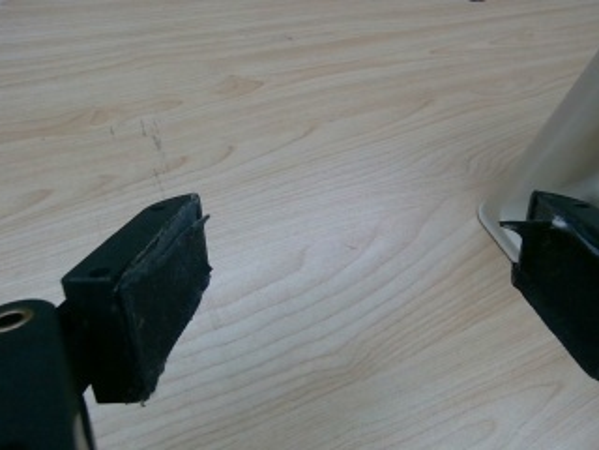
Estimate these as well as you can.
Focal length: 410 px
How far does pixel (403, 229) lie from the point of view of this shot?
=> about 26.8 cm
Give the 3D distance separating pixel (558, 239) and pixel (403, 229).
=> about 18.6 cm
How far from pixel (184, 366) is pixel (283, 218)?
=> about 10.5 cm
